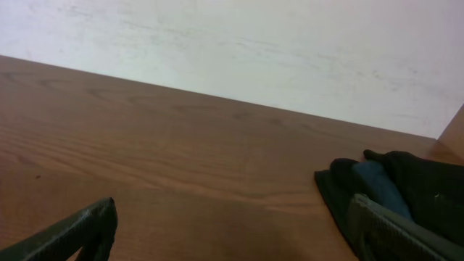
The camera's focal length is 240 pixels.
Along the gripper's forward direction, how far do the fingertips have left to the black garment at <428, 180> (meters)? 0.235 m
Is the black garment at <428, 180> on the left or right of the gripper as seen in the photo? right
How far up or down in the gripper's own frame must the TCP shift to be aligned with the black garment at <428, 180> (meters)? 0.158 m down
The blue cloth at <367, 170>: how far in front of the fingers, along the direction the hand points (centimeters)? 26.4 cm
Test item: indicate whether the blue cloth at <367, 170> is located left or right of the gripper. right
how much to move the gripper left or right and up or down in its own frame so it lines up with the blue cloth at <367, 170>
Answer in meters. 0.234 m right, then 0.157 m down
